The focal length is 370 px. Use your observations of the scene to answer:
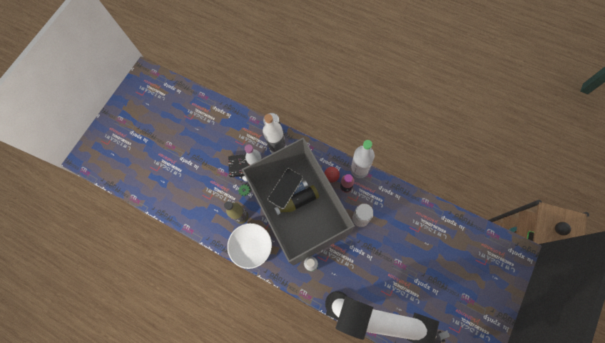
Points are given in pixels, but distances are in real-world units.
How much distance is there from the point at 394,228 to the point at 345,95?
1.456 metres

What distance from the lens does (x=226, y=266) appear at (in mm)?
2408

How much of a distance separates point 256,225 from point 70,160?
91.4cm

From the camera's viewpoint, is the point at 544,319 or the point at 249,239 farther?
the point at 249,239

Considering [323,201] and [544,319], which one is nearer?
[544,319]

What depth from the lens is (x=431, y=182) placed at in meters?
2.501

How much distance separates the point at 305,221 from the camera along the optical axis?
1.525 m

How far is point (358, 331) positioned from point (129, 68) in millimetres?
1579

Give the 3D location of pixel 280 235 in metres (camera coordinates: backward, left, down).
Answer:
(-1.514, 0.089, 0.260)

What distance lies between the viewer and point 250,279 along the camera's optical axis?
237.7 cm

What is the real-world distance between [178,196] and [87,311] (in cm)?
139.2

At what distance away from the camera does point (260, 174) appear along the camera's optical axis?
150.2 cm

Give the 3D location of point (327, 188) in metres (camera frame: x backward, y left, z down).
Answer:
(-1.440, -0.095, 0.065)

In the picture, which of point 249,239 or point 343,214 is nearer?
point 343,214

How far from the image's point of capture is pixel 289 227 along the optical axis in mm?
1522

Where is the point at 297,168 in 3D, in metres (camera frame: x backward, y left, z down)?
(-1.594, 0.020, -0.011)

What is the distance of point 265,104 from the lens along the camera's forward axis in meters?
2.737

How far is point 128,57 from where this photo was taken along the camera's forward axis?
1737 millimetres

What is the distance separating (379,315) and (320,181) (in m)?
0.676

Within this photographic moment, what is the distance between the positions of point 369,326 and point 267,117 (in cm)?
77.9

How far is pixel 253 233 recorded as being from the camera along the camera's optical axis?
1.515 metres
